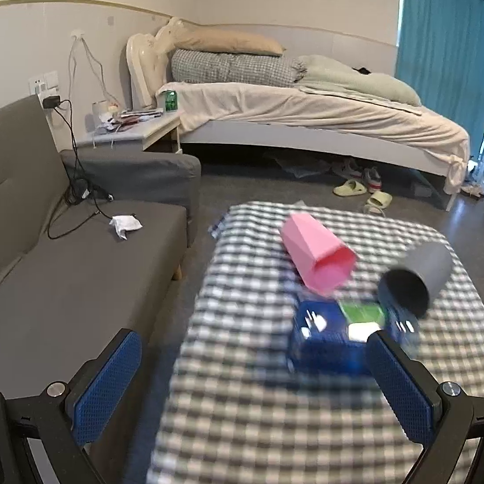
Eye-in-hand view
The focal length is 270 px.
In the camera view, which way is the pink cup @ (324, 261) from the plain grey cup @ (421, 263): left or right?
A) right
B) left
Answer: B
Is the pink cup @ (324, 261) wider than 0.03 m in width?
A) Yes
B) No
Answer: A
